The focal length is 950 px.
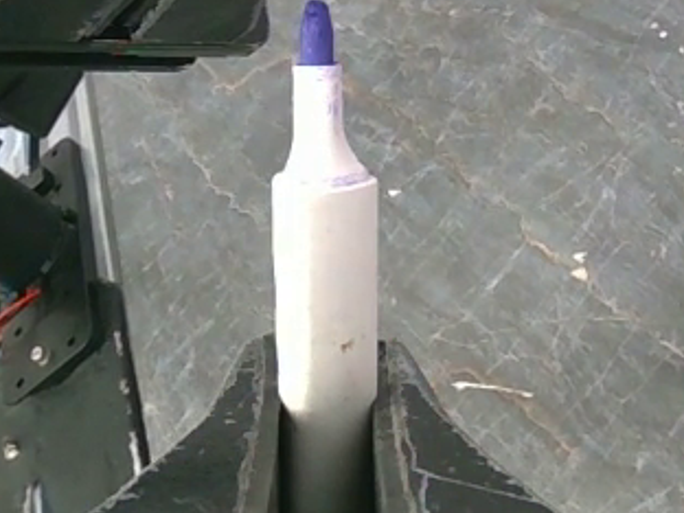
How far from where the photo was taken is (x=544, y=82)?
1.341 ft

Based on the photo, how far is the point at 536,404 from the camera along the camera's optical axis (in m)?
0.331

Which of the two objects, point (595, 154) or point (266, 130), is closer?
point (595, 154)

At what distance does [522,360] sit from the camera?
34.4 cm

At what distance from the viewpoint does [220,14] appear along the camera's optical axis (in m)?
0.161

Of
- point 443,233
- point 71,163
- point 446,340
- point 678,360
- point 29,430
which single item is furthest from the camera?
point 71,163

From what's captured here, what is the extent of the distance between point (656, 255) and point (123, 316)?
29.3 centimetres

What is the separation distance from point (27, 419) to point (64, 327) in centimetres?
5.2

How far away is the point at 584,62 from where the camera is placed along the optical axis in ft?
1.314

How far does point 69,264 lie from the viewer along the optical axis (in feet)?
1.787

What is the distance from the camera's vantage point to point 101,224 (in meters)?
0.571

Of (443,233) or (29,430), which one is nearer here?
(443,233)

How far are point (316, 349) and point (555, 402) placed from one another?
23.1cm

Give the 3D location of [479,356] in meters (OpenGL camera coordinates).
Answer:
(0.051, -0.037, -0.356)

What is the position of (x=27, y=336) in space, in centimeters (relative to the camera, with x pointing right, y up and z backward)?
(-17.8, -4.5, -53.6)

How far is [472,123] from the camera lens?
0.422 meters

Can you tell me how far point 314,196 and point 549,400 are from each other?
240mm

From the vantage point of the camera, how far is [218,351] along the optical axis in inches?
17.62

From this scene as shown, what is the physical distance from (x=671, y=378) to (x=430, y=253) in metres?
0.123

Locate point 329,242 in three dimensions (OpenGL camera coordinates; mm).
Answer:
(-1, 2, -109)

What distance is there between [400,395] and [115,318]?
1.356 ft

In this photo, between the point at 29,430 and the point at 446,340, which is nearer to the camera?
the point at 446,340

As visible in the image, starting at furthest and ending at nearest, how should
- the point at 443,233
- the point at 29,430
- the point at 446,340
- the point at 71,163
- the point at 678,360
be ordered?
the point at 71,163 > the point at 29,430 > the point at 443,233 > the point at 446,340 > the point at 678,360
